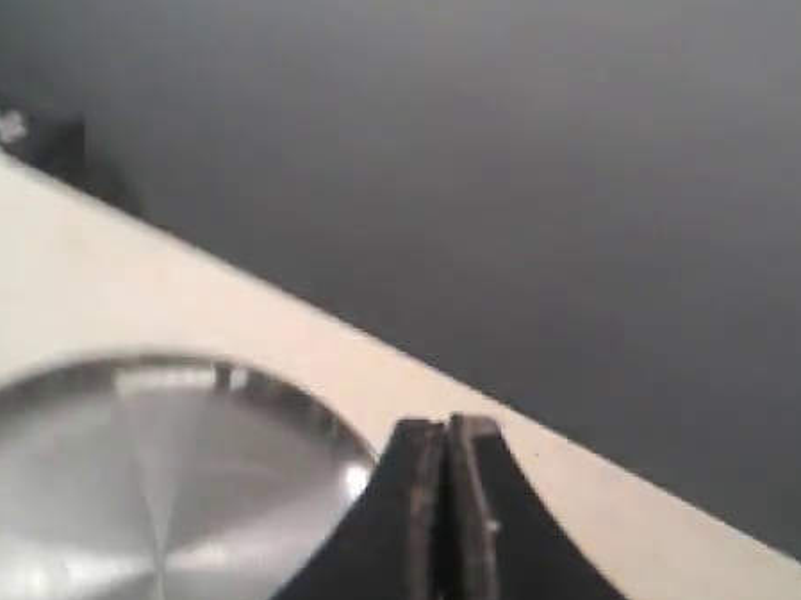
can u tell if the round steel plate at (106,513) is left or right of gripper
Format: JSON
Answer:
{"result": "left"}
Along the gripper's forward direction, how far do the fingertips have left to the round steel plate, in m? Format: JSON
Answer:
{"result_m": 0.28}
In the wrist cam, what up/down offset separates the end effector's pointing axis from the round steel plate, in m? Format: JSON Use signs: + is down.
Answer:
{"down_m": 0.22}
